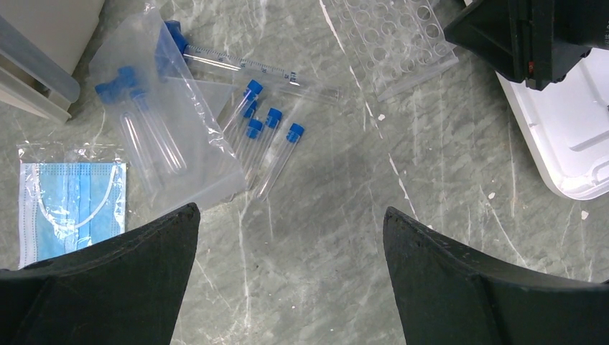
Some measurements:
Which side of the packaged blue face mask, left or right from the camera's view, is nearer to the blue cap seen at [296, 129] for a hand to reach in? right
Which way, leftward or rightward in the camera's view, must the packaged blue face mask be slid to knock into the blue cap seen at [296, 129]? rightward
